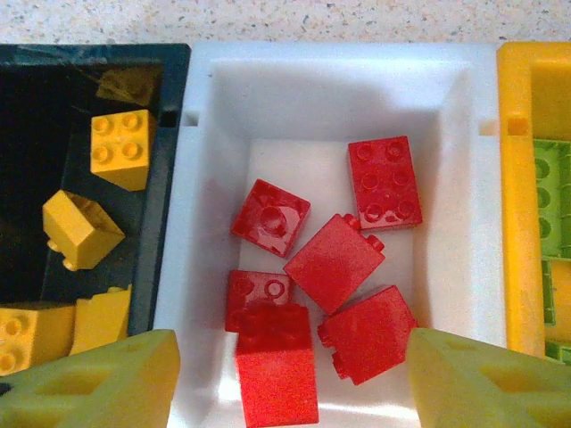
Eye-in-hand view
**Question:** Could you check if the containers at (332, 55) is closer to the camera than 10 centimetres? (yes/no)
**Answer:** No

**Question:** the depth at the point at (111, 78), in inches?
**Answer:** 6.2 inches or so.

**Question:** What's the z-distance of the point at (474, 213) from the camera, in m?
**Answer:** It's about 0.122 metres away.

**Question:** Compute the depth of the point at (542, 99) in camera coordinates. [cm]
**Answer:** 14.5 centimetres from the camera.

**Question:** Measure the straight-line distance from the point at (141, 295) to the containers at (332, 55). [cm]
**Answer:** Close to 11.7 centimetres.

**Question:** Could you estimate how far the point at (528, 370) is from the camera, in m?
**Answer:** Around 0.068 metres.

